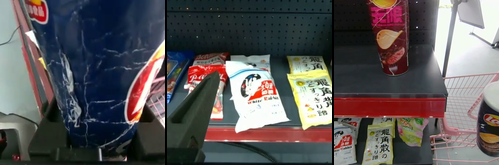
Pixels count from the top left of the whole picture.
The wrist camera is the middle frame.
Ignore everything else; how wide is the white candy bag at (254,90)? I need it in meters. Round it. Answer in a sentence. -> The white candy bag at (254,90) has a width of 0.11 metres.
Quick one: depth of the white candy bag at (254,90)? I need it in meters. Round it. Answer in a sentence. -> The depth of the white candy bag at (254,90) is 0.36 metres.
